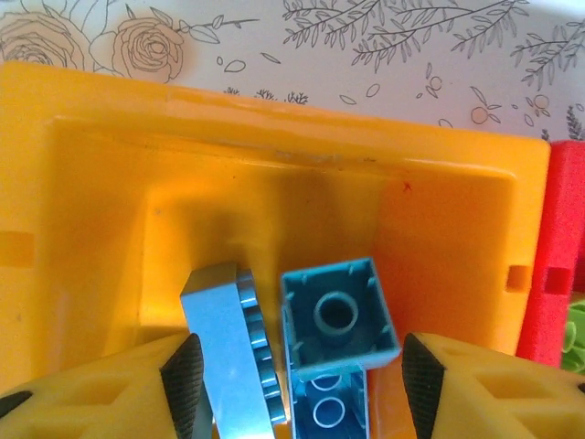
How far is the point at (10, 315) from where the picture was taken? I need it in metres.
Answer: 0.073 metres
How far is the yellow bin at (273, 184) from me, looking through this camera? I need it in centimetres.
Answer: 14.8 centimetres
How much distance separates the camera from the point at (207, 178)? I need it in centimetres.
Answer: 14.4 centimetres
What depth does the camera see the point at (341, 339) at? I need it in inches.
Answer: 4.3 inches
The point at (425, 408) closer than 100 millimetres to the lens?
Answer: Yes
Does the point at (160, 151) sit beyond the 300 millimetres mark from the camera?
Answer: No
